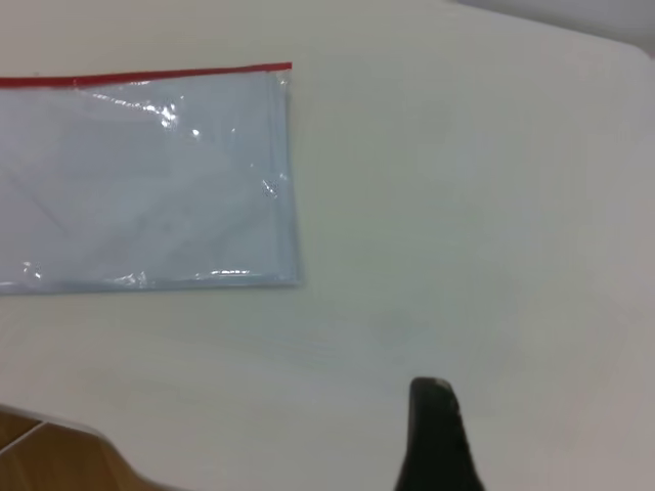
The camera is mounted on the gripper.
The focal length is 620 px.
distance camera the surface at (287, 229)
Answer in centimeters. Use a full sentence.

The surface at (287, 229) appears at a camera distance of 54.5 centimeters.

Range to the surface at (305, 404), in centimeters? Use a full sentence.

The depth of the surface at (305, 404) is 46.9 centimeters.

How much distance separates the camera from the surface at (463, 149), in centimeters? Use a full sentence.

Seen from the camera, the surface at (463, 149) lies at a depth of 60.8 centimeters.

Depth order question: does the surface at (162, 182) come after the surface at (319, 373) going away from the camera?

Yep

